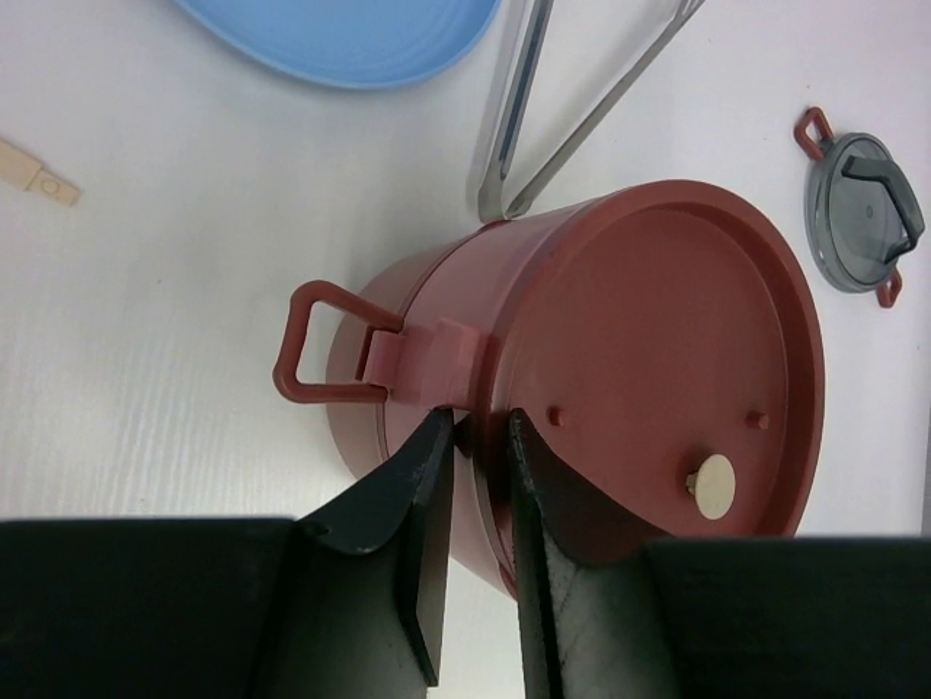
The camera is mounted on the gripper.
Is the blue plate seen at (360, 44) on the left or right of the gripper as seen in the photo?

Left.

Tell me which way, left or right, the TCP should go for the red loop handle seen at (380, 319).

Left.

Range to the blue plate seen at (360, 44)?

282 mm.

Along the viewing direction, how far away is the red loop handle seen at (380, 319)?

186 mm.

